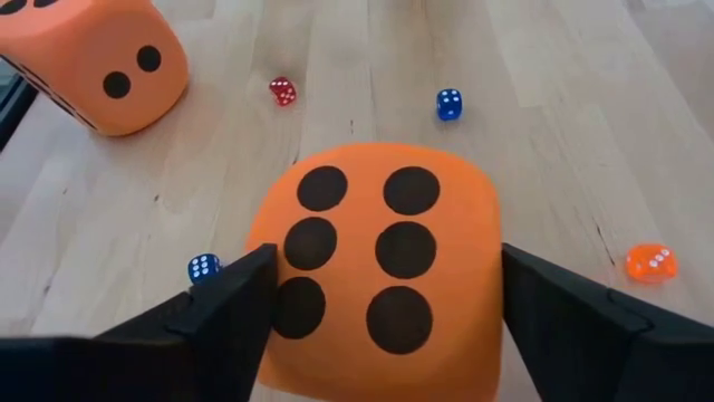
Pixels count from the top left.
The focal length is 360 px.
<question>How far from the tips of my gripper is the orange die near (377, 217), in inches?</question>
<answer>0.6 in.</answer>
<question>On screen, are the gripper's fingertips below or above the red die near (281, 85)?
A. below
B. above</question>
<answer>A</answer>
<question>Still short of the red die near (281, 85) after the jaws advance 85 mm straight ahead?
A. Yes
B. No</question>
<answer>A</answer>
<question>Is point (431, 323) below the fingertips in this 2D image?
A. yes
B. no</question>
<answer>A</answer>
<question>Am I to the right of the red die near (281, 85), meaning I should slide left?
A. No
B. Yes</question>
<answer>B</answer>
